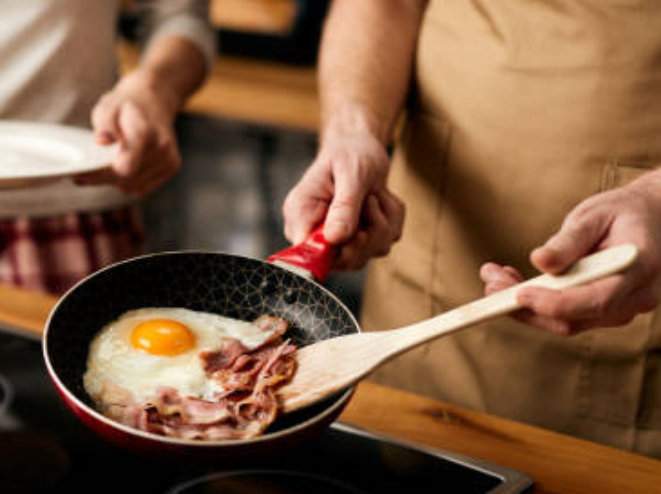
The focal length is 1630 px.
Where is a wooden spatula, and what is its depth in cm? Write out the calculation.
Location: (393, 342)
Opposite edges: (277, 389), (636, 252)
Apparent span = sqrt((636 - 277)**2 + (389 - 252)**2) = 384 px
Actual span ~ 23.6 cm
Distance from the camera = focal length * actual span / apparent span = 1630 * 23.6 / 384 = 100.2 cm
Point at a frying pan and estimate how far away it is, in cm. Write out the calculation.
Location: (205, 295)
Opposite edges: (42, 350), (350, 313)
Apparent span = sqrt((350 - 42)**2 + (350 - 313)**2) = 310 px
Actual span ~ 21.1 cm
Distance from the camera = focal length * actual span / apparent span = 1630 * 21.1 / 310 = 110.9 cm
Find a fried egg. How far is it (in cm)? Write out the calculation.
Location: (162, 351)
Opposite edges: (86, 370), (268, 332)
Apparent span = sqrt((268 - 86)**2 + (370 - 332)**2) = 186 px
Actual span ~ 12.5 cm
Distance from the camera = focal length * actual span / apparent span = 1630 * 12.5 / 186 = 109.5 cm
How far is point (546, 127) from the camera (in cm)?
124.1
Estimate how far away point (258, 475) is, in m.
1.07
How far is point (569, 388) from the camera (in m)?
1.27
